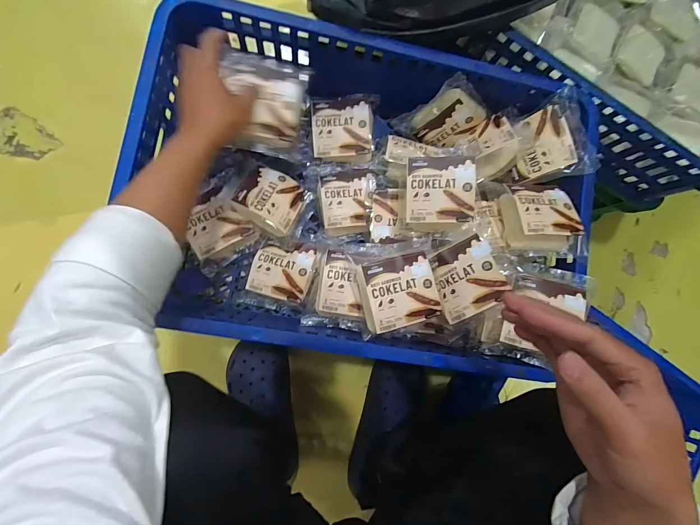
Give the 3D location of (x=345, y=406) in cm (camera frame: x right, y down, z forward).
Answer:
(-1.0, 29.5, 66.1)

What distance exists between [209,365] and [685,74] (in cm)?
101.0

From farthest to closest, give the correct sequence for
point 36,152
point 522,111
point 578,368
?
point 36,152 > point 522,111 > point 578,368

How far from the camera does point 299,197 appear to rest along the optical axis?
50.4cm

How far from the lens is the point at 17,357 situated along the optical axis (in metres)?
0.201

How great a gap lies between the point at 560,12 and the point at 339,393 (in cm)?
82.3

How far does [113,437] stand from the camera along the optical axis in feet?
0.591

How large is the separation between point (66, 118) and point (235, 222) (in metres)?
0.464

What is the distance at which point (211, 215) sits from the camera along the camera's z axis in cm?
47.3

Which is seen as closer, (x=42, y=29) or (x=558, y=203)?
(x=558, y=203)

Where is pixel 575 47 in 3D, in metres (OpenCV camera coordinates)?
(0.399, -0.381, 0.573)

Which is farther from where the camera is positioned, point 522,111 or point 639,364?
point 522,111

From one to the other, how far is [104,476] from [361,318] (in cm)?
31.3

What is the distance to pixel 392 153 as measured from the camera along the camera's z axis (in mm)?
482

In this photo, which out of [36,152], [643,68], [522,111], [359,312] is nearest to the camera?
[359,312]

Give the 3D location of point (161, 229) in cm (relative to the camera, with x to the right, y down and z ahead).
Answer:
(-16.5, -2.9, 28.4)

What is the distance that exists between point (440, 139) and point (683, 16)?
0.510 metres

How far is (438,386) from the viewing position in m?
0.682

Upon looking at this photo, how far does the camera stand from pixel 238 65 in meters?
0.415

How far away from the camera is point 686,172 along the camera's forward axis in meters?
0.538

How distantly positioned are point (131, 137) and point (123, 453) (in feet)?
1.162

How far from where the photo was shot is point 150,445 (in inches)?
8.40

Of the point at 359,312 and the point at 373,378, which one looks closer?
the point at 359,312
